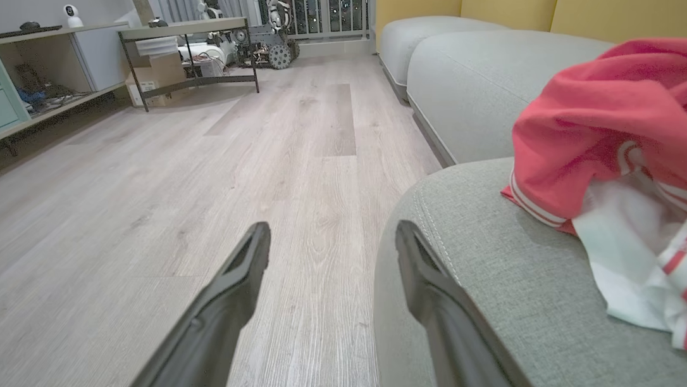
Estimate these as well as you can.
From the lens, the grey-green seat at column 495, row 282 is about 8.8 inches away.
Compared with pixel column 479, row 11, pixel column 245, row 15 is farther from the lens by 45.0 inches.
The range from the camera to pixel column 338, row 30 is 138.7 inches.
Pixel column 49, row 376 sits 20.7 inches from the camera.
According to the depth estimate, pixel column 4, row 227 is 36.4 inches from the camera.
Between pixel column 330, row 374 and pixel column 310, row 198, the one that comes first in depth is pixel column 330, row 374.
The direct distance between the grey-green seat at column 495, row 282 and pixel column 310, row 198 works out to 30.6 inches.
